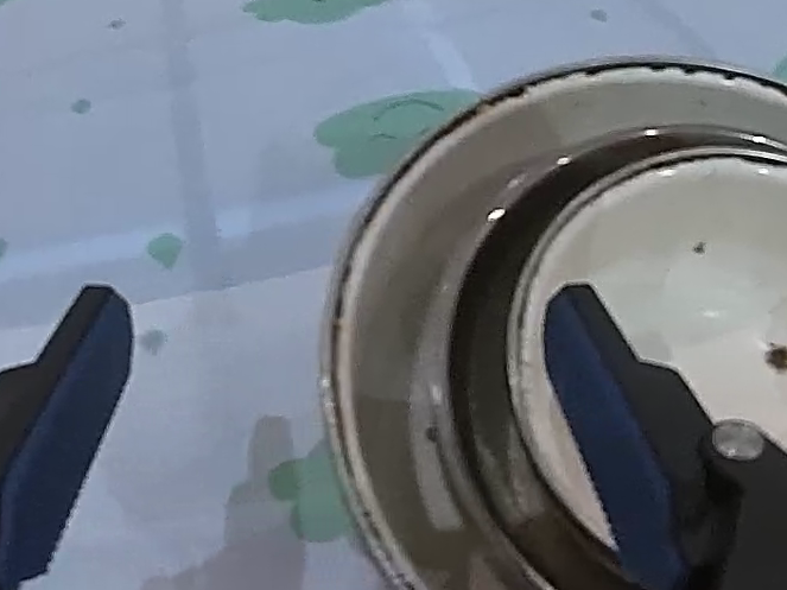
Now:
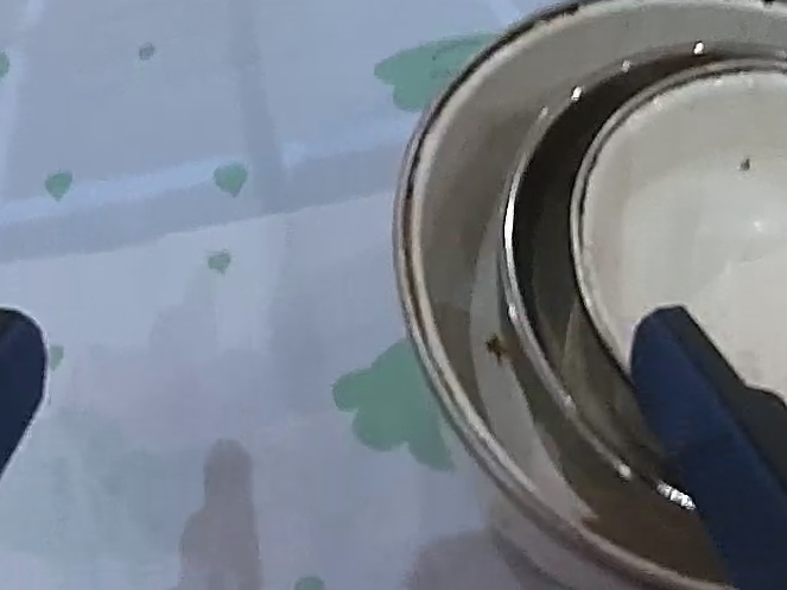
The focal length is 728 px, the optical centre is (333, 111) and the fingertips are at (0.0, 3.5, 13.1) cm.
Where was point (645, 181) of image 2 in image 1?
[593, 270]
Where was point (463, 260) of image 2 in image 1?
[401, 350]
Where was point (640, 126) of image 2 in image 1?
[592, 215]
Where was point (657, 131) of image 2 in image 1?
[609, 219]
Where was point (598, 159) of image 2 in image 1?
[546, 252]
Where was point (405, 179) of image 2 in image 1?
[343, 259]
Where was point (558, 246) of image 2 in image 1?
[498, 346]
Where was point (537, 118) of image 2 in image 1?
[484, 209]
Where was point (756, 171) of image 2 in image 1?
[710, 254]
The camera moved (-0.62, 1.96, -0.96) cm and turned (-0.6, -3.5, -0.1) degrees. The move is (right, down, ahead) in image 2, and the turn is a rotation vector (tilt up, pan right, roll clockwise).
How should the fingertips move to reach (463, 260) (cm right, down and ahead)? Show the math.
Same point in image 1: (401, 350)
Lens distortion: too large to triangulate
Depth ≈ 14.0 cm
Right of the camera = (x − centre x) × depth / focal length = (463 − 333) × 14.0 / 728 = 2.5 cm
Down from the camera = (y − centre y) × depth / focal length = (260 − 111) × 14.0 / 728 = 2.9 cm
Offset = (right, down, depth) − fingertips = (2.5, 2.9, 14.0) − (0.0, 3.5, 13.1) = (2.5, -0.6, 0.9) cm
Is that point where the fingertips would close? maybe
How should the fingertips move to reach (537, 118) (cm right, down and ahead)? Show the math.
Same point in image 1: (484, 209)
Lens distortion: small
Without the rotation = (484, 209) rotated by (0.6, 3.5, 0.1) degrees = (531, 203)
Disparity in y = 203 − 118 = 85 px
Pixels from centre = 203 − 111 = 92 px
Depth = (focal length × move down − pixels from centre × move ahead) / disparity = (728 × 1.96 − 92 × (-0.96)) / 85 = (1426.88 − (-88.32)) / 85 = 1515.2 / 85 = 17.8 cm
Right of the camera ≈ 5.2 cm
Down from the camera ≈ 0.2 cm
Offset = (right, down, depth) − fingertips = (5.2, 0.2, 17.8) − (0.0, 3.5, 13.1) = (5.2, -3.3, 4.7) cm
Is that point where the fingertips would close? no
